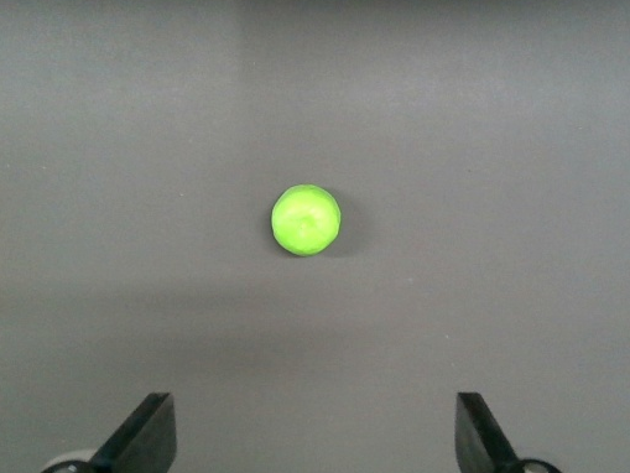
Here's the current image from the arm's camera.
(1) The spot at pixel (386,237) is how far from the camera? A rough figure will do. Don't use digits.
Solution: fifty-seven centimetres
(2) Need depth of the spot at pixel (312,346) from the camera. A rough figure will do. Don't use digits.
Solution: sixty centimetres
(3) Report the depth value at the spot at pixel (293,275). A rough figure will do. Don't use digits.
Solution: fifty-nine centimetres
(4) Checking: how far is the spot at pixel (571,66) from my camera right now? A rough figure will do. Don't use digits.
Solution: fifty-three centimetres
(5) The spot at pixel (386,237) from the spot at pixel (165,274), distance? A rough figure will do. Don't use digits.
Solution: twenty-seven centimetres
